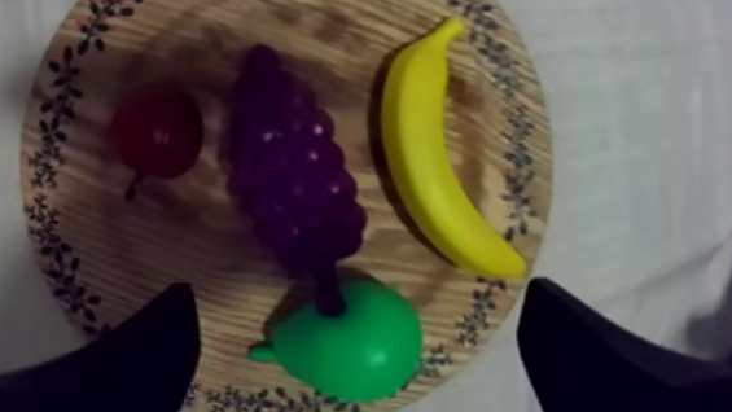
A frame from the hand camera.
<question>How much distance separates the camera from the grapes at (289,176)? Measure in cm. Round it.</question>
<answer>23</answer>
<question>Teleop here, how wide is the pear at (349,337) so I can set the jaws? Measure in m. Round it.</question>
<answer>0.07</answer>
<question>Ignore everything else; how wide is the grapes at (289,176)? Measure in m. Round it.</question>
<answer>0.06</answer>
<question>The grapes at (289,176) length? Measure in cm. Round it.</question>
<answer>14</answer>
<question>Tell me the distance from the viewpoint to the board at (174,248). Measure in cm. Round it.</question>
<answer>28</answer>
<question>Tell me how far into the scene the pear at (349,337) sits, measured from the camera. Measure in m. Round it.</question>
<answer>0.24</answer>
